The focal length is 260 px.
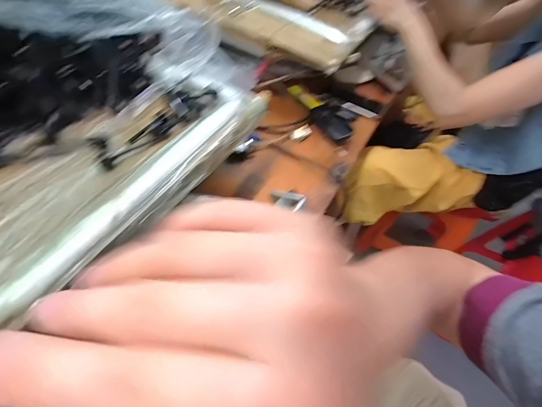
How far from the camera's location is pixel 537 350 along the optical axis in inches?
6.79

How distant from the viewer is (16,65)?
11.15 inches

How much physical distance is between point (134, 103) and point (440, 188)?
732 millimetres

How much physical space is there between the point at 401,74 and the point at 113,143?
27.90 inches

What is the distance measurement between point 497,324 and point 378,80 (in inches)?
27.06

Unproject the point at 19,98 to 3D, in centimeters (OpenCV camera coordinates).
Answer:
(-27.6, -11.6, 28.6)

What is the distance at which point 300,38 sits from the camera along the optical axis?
22.11 inches

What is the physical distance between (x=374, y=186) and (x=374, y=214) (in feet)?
0.41

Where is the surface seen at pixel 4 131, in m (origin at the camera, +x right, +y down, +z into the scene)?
(-0.282, -0.076, 0.275)

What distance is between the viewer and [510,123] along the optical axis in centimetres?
59.8

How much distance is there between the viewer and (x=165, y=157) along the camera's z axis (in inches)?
10.92

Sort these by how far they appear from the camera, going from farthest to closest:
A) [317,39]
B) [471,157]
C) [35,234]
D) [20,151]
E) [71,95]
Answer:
[471,157] → [317,39] → [71,95] → [20,151] → [35,234]

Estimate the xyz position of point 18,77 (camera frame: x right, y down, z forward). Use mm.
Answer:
(-277, -138, 285)

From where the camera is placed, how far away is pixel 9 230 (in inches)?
9.01

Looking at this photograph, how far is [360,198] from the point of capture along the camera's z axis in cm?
69.0

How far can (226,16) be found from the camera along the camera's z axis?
569 millimetres

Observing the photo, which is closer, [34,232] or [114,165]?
[34,232]

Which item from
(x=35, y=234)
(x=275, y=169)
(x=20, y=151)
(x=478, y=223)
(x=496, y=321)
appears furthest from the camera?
(x=478, y=223)

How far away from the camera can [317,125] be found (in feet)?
1.87

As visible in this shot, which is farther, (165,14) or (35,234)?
(165,14)

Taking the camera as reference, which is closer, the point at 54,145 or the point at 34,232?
the point at 34,232

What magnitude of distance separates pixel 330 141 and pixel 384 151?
196 mm

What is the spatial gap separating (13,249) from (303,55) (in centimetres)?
54.9
